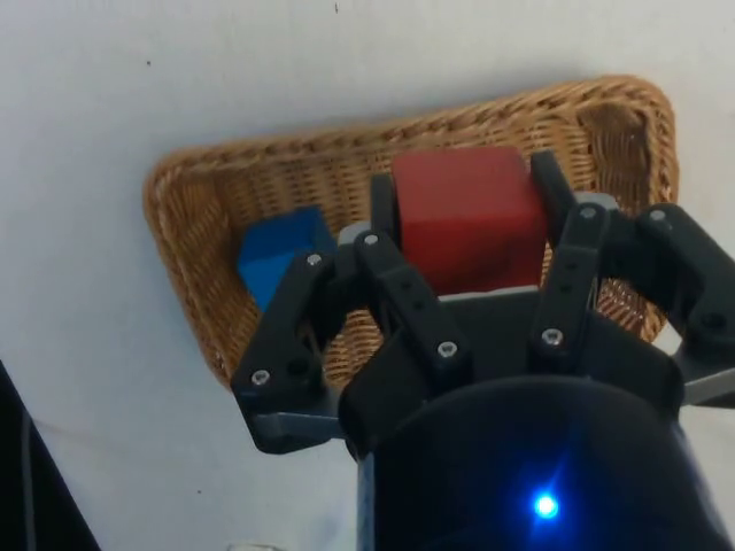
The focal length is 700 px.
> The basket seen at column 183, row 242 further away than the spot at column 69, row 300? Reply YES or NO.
NO
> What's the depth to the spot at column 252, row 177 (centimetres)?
Approximately 44.0 cm
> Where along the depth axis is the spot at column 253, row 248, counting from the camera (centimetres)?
Approximately 42.9 cm
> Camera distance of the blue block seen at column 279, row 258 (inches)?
Approximately 16.2 in
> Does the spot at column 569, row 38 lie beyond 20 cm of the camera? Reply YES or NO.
YES
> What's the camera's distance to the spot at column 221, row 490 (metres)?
Approximately 0.652 m
